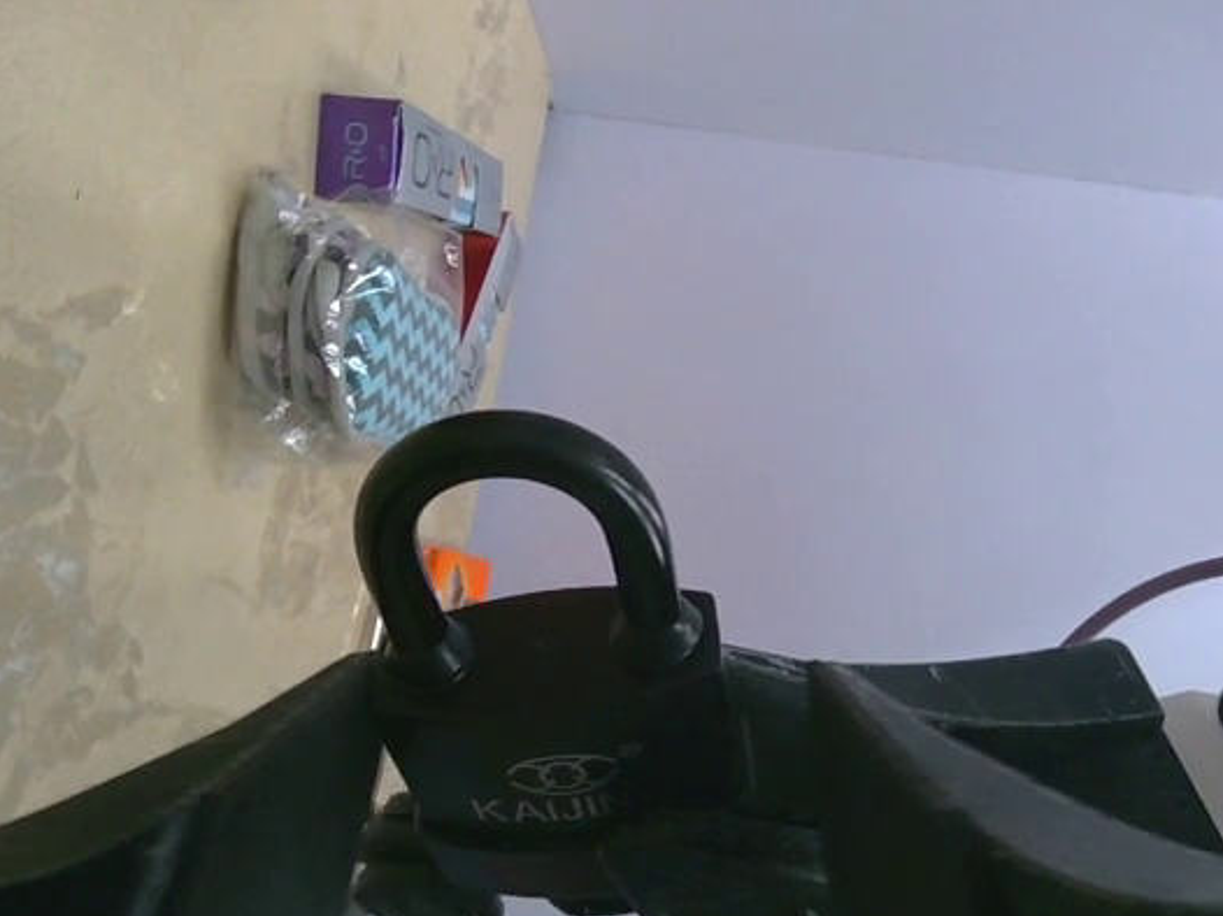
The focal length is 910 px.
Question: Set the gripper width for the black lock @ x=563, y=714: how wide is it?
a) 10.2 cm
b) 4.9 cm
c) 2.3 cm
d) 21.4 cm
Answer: b

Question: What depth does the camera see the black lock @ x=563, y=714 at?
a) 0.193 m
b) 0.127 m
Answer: b

